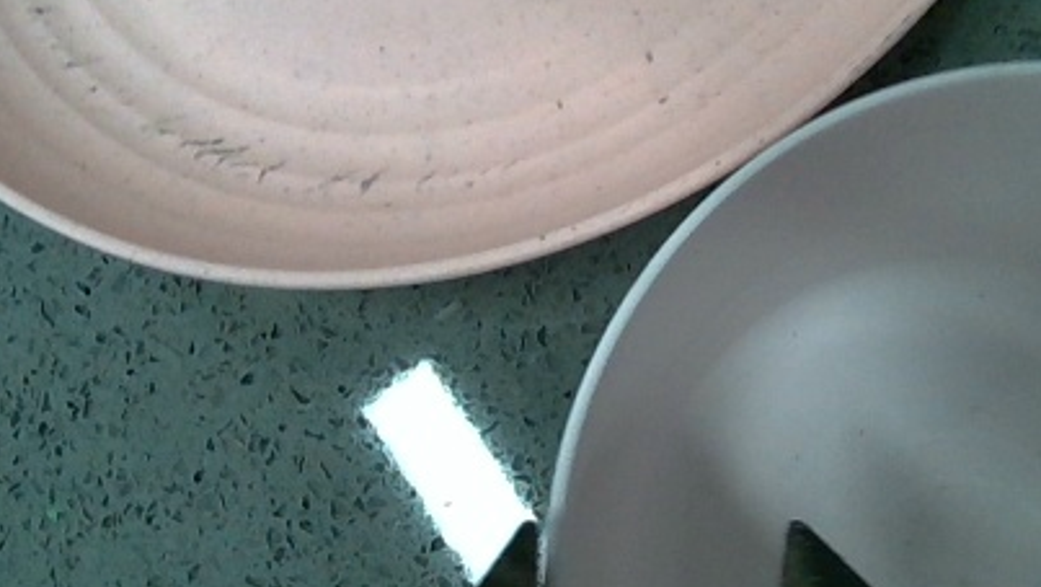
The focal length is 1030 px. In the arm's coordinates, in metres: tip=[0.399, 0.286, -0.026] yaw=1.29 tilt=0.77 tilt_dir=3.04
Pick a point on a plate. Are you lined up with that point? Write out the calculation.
Plate: at (259, 19)
Going straight down, the gripper lands at: (667, 554)
Offset right in the picture ≈ -0.072 m
Offset up in the picture ≈ 0.092 m
Picture right, in the arm's axes = (cos(yaw), sin(yaw)) = (cos(1.29), sin(1.29)) = (0.277, 0.961)
Picture up, in the arm's axes = (-sin(yaw), cos(yaw)) = (-0.961, 0.277)
Move = offset right × picture right + offset up × picture up = -0.072 × (0.277, 0.961) + 0.092 × (-0.961, 0.277) = (-0.108, -0.044) m
Target = tip + move = (0.399, 0.286) + (-0.108, -0.044) = (0.291, 0.242) m
Length of the move = √((-0.108)² + (-0.044)²) = 0.117 m
Lined up (within 0.02 m)? 0.117 ≥ 0.02, so no
